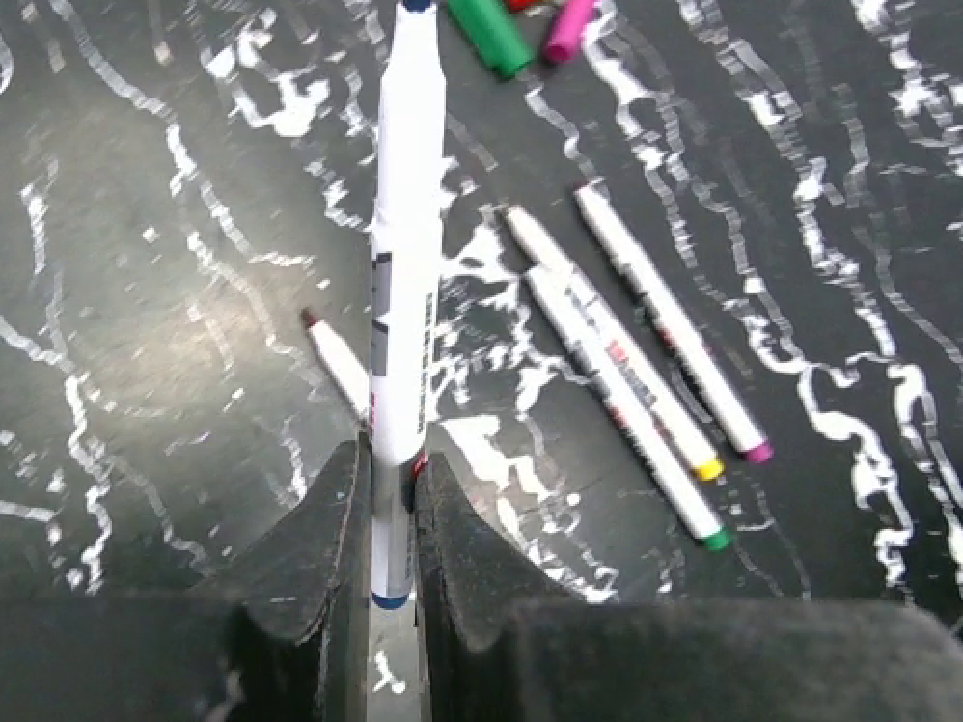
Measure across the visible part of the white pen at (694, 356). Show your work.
True span ≈ 12.8 cm
Endpoints: (582, 187), (763, 460)
Span in pixels = √((763 - 582)² + (460 - 187)²) = 328 px
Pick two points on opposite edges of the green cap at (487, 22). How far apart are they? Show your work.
True span ≈ 1.7 cm
Endpoints: (467, 35), (507, 11)
Span in pixels = √((507 - 467)² + (35 - 11)²) = 47 px
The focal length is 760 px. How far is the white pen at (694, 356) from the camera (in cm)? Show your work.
Depth = focal length × true span / span in pixels = 760 × 12.8 / 328 = 29.7 cm
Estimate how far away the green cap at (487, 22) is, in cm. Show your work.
Depth = focal length × true span / span in pixels = 760 × 1.7 / 47 = 27.5 cm
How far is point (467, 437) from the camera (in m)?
0.27
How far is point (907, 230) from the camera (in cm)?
34.4
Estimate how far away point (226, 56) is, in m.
0.26
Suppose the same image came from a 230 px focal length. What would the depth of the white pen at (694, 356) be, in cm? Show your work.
Depth = focal length × true span / span in pixels = 230 × 12.8 / 328 = 9.0 cm
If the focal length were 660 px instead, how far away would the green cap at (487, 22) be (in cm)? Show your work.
Depth = focal length × true span / span in pixels = 660 × 1.7 / 47 = 23.9 cm
